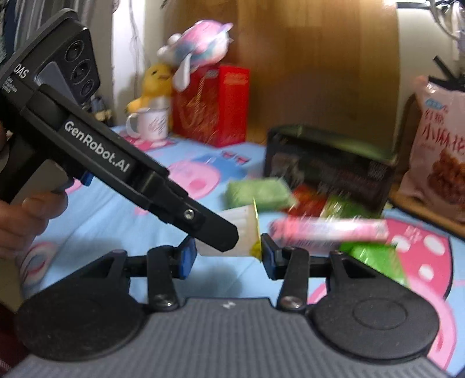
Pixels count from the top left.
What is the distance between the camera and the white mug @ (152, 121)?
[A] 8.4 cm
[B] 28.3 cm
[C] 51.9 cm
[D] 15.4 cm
C
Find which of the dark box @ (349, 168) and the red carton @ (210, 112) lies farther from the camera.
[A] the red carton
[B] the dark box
A
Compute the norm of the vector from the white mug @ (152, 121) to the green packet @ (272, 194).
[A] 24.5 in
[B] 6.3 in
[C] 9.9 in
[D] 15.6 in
D
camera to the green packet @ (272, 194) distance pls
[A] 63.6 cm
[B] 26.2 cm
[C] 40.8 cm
B
